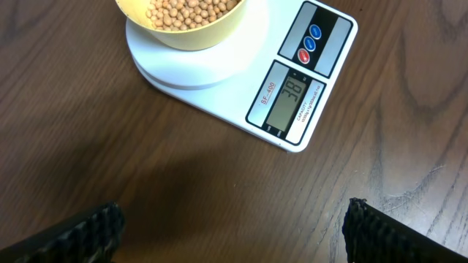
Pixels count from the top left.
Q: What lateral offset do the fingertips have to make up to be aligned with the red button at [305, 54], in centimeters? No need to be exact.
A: right by 7 cm
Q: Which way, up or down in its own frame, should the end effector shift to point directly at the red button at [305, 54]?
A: up
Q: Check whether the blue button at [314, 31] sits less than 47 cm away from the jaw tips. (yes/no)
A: yes
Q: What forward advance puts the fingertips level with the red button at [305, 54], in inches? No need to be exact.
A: 7 in
